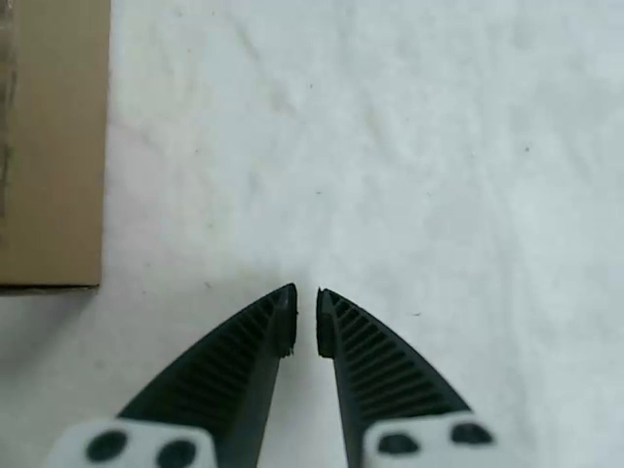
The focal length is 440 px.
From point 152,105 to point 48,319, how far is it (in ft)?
0.318

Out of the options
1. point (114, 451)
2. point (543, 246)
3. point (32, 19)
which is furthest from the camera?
point (543, 246)

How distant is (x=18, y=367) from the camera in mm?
172

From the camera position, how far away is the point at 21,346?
173mm

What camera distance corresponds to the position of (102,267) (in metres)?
0.178

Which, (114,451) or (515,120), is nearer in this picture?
(114,451)

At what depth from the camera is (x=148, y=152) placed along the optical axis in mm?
187

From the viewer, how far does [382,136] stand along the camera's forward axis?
19.1 centimetres

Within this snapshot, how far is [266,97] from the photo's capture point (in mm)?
192

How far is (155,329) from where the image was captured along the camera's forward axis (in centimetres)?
17.6

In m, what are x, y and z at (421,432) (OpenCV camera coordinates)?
(0.017, 0.034, 0.076)

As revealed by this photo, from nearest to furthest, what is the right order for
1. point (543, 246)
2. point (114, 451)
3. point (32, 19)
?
point (114, 451)
point (32, 19)
point (543, 246)

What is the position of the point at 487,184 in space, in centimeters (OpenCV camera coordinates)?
(7.2, -2.1, 19.0)

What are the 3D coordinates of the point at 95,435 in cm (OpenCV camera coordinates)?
(-3.8, 3.4, 7.5)

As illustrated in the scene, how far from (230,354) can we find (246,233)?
84mm

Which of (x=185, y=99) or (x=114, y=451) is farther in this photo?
(x=185, y=99)

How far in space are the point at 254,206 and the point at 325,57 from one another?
0.073 meters

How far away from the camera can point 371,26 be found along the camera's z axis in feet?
0.643

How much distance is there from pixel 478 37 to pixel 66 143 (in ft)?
0.571

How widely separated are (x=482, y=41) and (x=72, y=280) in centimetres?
19.3

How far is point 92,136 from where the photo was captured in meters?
0.173

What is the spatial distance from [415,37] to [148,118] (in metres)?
0.122
